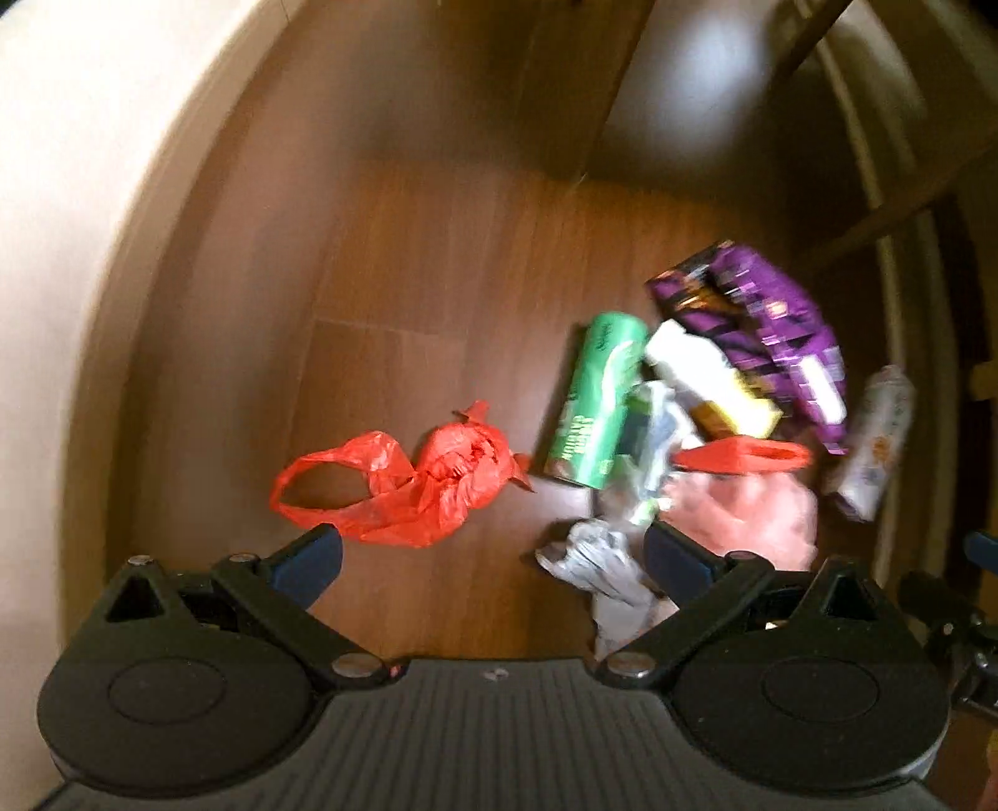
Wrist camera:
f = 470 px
Which should a helper touch first if told to work through the objects from right to left in this photo, the purple snack packet at (768, 331) or the grey crumpled wrapper? -> the purple snack packet
A crop window starts centred on the image; to move it farther from the purple snack packet at (768, 331), should it slide right or left? -> left
Is the pixel column number of the white carton at (874, 443) lower than that of the image's centre column? -> no
